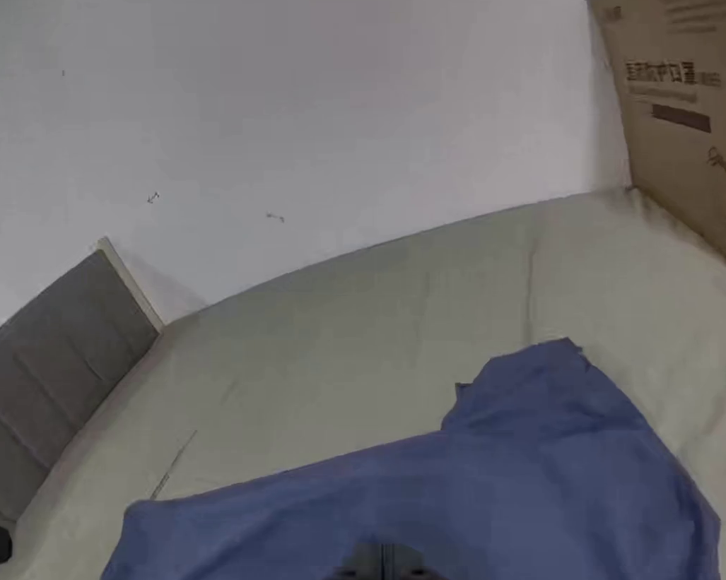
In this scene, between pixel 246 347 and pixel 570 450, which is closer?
pixel 570 450

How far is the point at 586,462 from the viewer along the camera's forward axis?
29.0 cm

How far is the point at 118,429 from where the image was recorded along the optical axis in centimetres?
73.7

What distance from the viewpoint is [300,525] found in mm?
349

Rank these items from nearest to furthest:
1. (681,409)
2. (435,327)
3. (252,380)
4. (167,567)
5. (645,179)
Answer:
(681,409)
(167,567)
(435,327)
(252,380)
(645,179)

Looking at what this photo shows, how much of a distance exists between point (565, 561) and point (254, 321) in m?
0.808

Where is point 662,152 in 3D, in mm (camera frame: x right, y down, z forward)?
(594, -319, 655)

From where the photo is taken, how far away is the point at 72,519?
511 millimetres

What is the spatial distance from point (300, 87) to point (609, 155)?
2.500 feet

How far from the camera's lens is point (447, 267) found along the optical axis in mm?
766

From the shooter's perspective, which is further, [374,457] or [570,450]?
[374,457]

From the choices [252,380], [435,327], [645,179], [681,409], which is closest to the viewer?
[681,409]

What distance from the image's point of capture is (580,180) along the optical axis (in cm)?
90.5

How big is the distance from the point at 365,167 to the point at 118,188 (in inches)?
30.56

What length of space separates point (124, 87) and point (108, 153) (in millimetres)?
217

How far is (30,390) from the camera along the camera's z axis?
0.780m

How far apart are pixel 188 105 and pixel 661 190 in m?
1.157

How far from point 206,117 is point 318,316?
0.652m

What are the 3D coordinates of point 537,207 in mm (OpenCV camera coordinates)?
(407, -212, 898)

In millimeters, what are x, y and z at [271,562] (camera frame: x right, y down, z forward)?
(-94, 260, 320)

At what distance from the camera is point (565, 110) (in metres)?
0.838

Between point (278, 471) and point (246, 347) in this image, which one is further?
point (246, 347)

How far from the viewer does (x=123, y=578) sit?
1.147 ft
